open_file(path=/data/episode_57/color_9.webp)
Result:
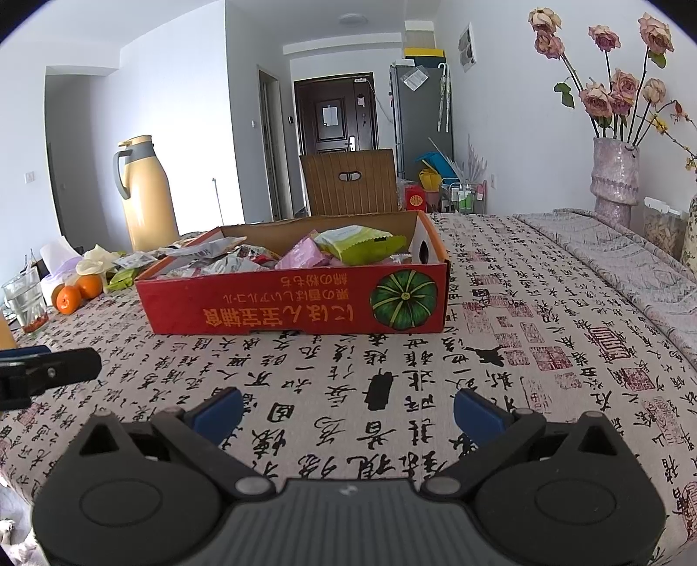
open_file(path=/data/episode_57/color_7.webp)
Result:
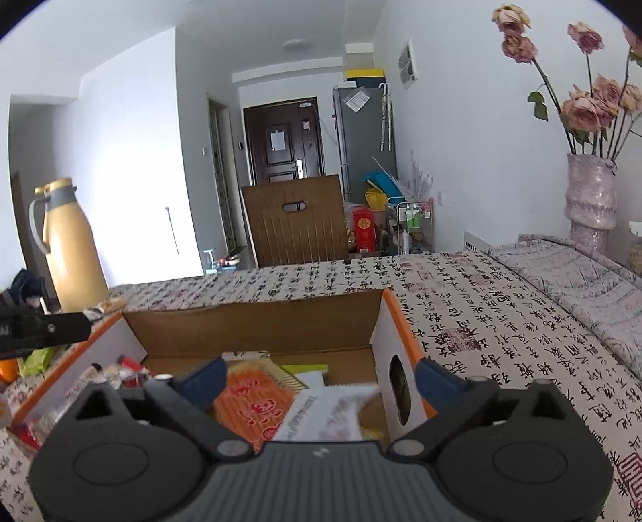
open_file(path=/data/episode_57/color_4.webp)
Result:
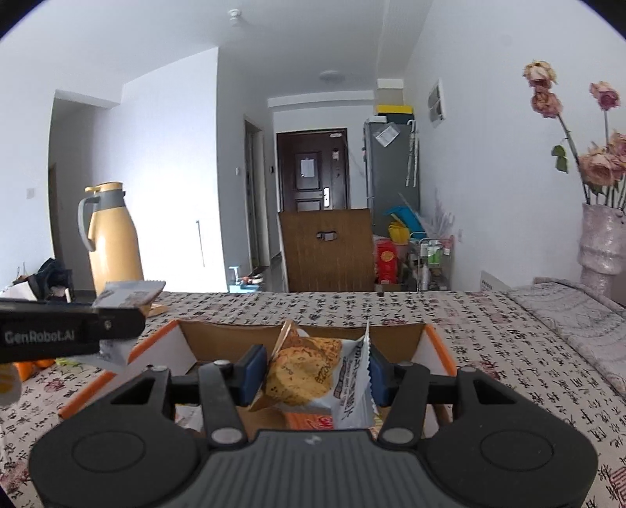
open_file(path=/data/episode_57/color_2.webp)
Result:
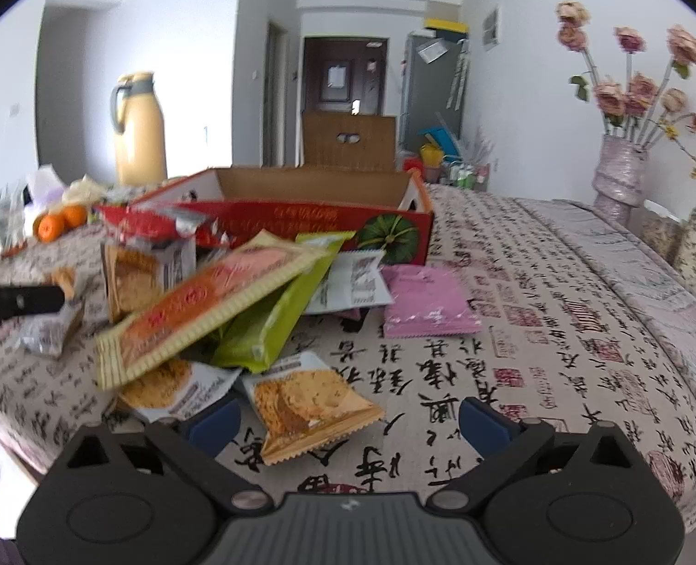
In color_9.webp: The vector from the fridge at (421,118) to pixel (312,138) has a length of 2.25 m.
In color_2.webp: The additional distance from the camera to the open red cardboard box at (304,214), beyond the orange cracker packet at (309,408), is 0.15 m.
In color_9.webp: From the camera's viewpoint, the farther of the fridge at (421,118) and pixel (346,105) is pixel (346,105).
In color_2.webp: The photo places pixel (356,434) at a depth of 0.17 m.
